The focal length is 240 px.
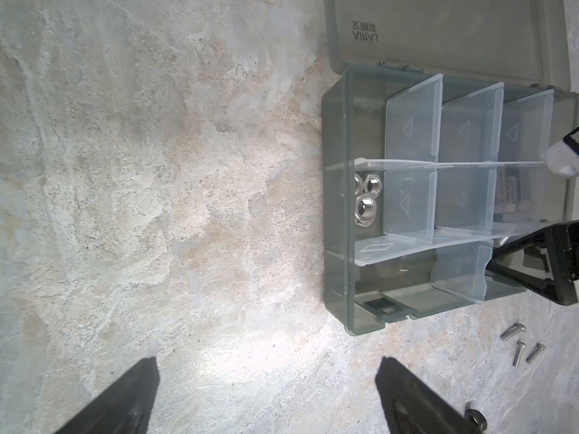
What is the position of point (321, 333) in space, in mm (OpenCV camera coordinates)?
(32, 113, 249)

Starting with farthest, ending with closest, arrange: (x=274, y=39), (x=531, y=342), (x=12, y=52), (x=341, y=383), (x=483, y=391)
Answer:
(x=531, y=342) > (x=483, y=391) > (x=341, y=383) > (x=274, y=39) > (x=12, y=52)

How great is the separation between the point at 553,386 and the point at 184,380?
60.0 centimetres

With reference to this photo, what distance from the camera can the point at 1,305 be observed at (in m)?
0.147

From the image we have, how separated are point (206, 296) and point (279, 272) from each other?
68 millimetres

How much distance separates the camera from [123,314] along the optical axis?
0.177 metres

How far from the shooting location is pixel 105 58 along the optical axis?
0.543 ft

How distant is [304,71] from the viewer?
225 mm

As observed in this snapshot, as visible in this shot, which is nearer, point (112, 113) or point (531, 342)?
point (112, 113)

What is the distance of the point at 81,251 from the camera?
164 mm

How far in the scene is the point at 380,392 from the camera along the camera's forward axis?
92mm

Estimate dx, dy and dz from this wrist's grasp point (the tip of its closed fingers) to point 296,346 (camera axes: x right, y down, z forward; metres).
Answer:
(0.015, 0.066, 0.147)

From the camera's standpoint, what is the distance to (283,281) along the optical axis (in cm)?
22.9

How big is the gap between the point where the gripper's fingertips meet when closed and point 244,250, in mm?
128

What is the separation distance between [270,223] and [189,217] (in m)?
0.070

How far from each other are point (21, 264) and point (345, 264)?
0.234 metres

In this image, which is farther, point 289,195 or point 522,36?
point 522,36

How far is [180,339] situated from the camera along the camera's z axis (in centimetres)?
19.4

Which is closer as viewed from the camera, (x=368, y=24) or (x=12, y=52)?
(x=12, y=52)

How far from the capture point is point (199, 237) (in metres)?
0.197

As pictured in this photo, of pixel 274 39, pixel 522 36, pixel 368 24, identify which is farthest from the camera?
pixel 522 36

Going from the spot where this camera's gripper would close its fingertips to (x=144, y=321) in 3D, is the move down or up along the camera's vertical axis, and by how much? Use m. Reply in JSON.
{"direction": "down", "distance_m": 0.023}

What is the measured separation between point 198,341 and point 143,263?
0.256 feet

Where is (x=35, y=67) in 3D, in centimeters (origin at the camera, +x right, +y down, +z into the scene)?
(-16.7, -9.2, 15.0)

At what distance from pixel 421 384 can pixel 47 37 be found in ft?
0.876

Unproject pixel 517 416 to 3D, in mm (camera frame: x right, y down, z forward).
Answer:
(358, 294, 401)

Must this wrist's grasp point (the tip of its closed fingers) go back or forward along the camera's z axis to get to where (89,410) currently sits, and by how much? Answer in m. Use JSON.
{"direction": "back", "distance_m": 0.032}
